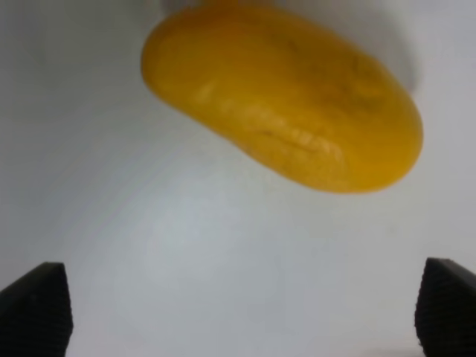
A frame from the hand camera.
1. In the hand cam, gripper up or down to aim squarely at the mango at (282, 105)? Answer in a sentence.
The answer is up.
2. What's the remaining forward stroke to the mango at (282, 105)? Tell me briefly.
6.5 centimetres.
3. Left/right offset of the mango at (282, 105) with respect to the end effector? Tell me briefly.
Maybe 1.6 centimetres right.
